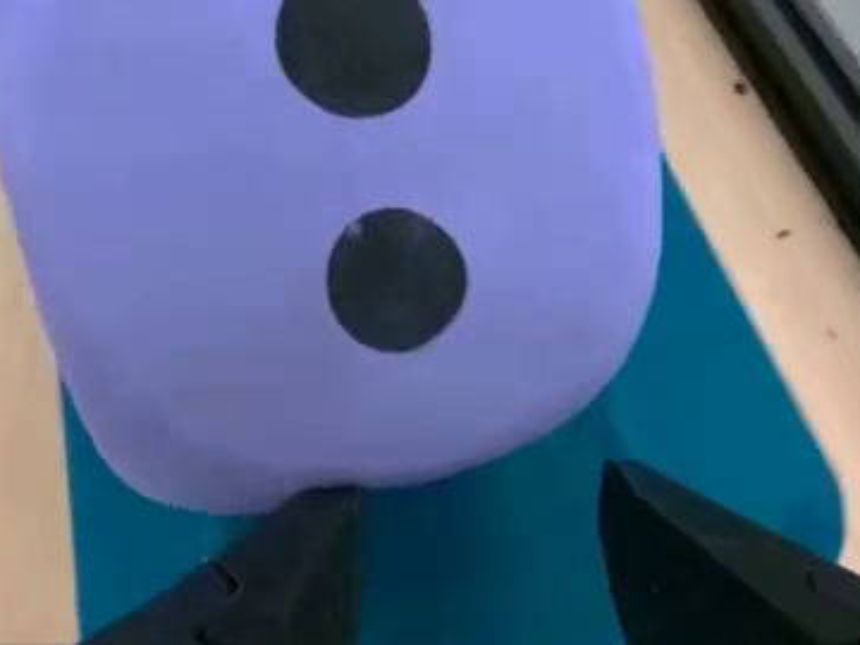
Question: Is the die near [306, 211] found on the right side of the jaws from the camera's view?
Answer: No

Question: From the camera, how far is the die near [306, 211]? Tell me briefly.
Answer: 8.5 cm from the camera.

Question: how about the die near [306, 211], up or down from the gripper's centerline in the gripper cam? Tell me briefly.
Answer: Up.

